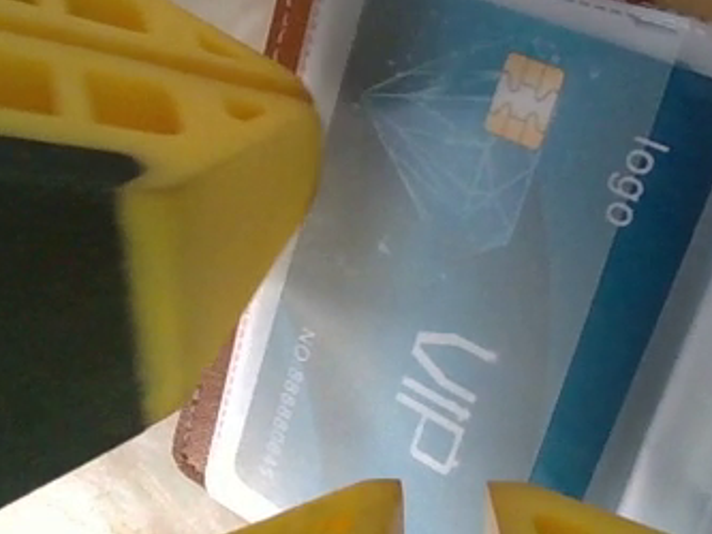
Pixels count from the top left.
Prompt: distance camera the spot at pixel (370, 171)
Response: 12.3 centimetres

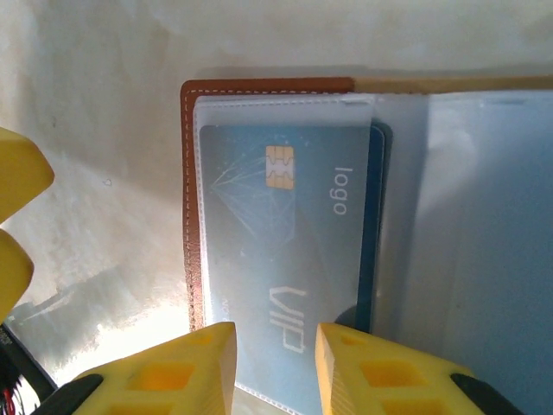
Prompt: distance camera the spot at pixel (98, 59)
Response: 14.8 centimetres

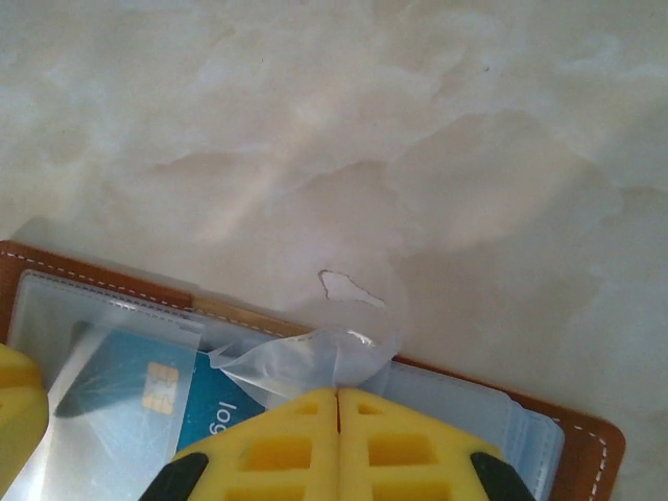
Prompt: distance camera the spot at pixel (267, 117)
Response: 9.8 centimetres

